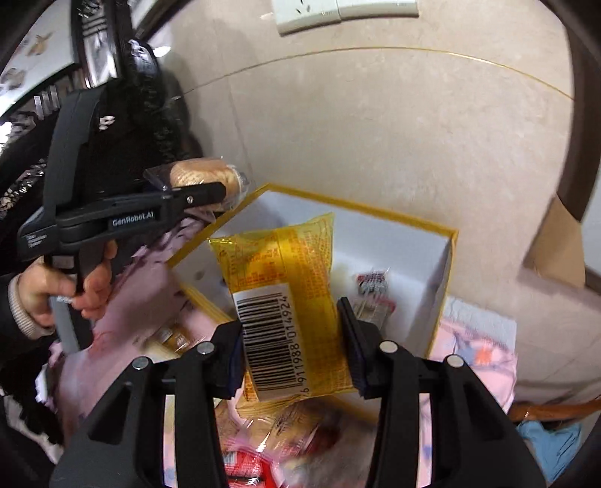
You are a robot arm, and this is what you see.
<question>How far off is point (x=183, y=192) from whoever took this picture? Measure in m. Return JSON.</question>
<answer>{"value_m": 0.148}</answer>
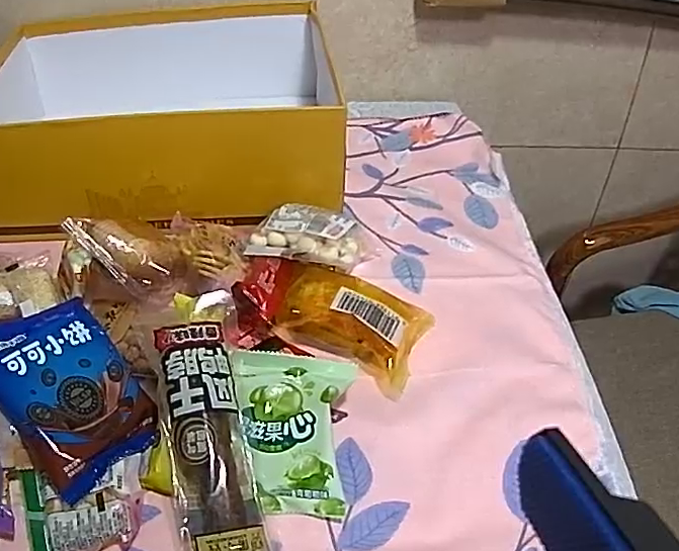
<question>How far off is point (x=143, y=217) from whoever took this picture? Measure in m. Return JSON.</question>
<answer>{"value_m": 0.495}</answer>
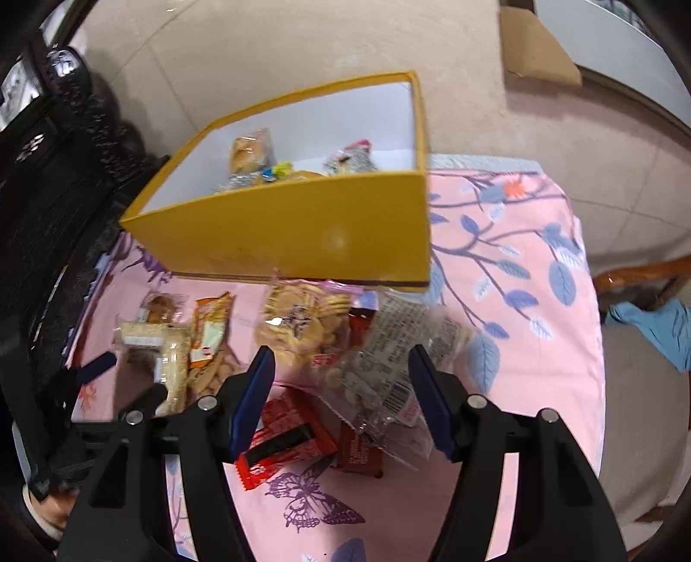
<question>How far off is point (x=533, y=104) from whoever took this picture? Measure in m. Return JSON.</question>
<answer>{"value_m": 0.215}</answer>
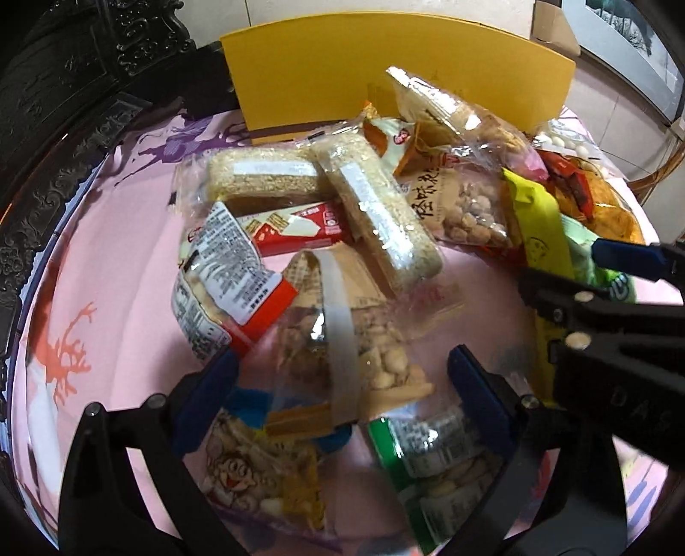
<question>How far off is point (x=356, y=57) from whoever took this picture? Measure in m. Return JSON.</question>
<answer>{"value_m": 0.154}</answer>
